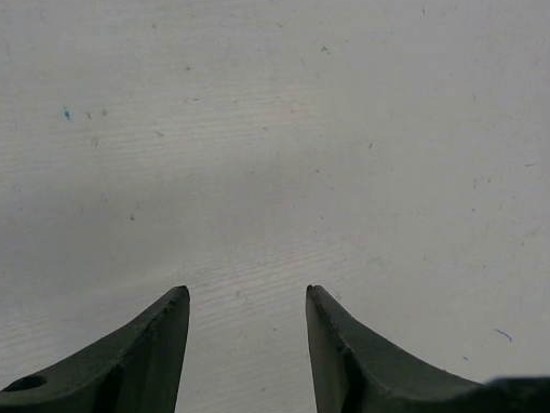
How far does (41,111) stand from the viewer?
0.21 meters

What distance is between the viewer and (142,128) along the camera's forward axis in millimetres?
232

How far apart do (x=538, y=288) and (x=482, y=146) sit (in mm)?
142

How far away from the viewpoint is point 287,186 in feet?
0.88

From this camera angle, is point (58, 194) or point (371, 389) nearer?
point (371, 389)

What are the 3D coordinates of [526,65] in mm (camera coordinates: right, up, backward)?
(203, 114, -342)

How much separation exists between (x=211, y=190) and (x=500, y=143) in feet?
0.78

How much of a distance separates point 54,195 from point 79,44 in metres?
0.08

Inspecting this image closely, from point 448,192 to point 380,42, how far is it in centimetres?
12.1

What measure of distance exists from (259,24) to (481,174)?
0.20m

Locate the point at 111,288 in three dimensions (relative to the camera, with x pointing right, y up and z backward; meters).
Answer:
(-0.091, -0.045, -0.231)

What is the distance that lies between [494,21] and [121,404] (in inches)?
14.36

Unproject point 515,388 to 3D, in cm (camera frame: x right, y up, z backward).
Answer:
(1.9, -1.4, -3.3)

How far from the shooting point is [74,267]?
0.732ft

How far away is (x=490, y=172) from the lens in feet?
1.10

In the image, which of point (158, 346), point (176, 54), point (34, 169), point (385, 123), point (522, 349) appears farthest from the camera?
point (522, 349)

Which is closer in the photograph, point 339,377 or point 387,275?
point 339,377

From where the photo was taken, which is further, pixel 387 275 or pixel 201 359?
pixel 387 275

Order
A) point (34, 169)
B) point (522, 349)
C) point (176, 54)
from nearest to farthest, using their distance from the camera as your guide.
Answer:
point (34, 169) < point (176, 54) < point (522, 349)

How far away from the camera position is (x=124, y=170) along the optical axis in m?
0.23

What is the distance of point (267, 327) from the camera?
26.9 centimetres

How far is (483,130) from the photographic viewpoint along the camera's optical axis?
1.078 ft

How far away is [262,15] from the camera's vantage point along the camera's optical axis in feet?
0.84
